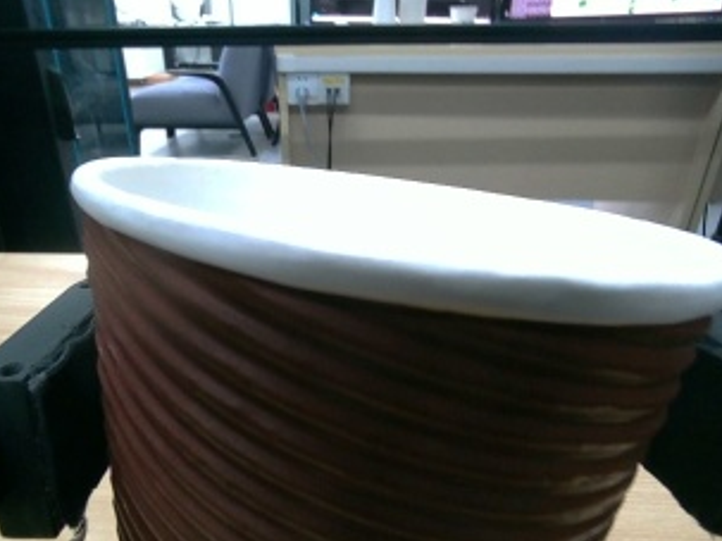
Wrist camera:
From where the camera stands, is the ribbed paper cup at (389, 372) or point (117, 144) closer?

The ribbed paper cup at (389, 372), I think.

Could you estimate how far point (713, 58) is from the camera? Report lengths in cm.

It's about 139.0 cm away.

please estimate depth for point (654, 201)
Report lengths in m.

Roughly 1.577 m.

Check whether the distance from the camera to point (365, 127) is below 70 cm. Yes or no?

no

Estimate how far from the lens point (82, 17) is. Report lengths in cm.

It's 152.0 cm away.

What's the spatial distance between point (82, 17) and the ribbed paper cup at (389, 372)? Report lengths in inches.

I'd say 74.2 in.

